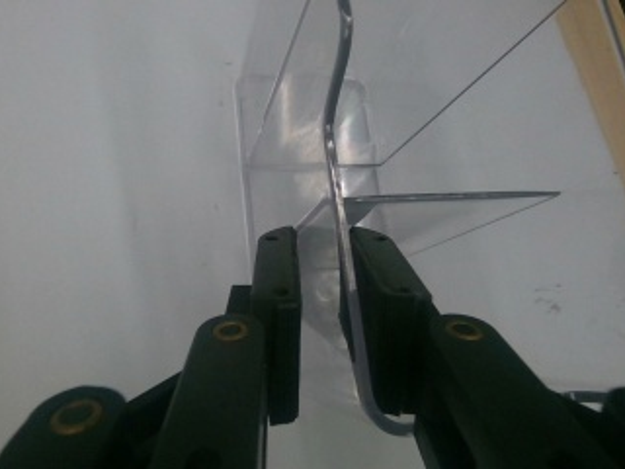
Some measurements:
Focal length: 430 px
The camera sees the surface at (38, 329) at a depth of 0.132 m.
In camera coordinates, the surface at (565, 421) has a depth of 0.055 m.
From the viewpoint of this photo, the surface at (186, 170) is 0.165 m away.
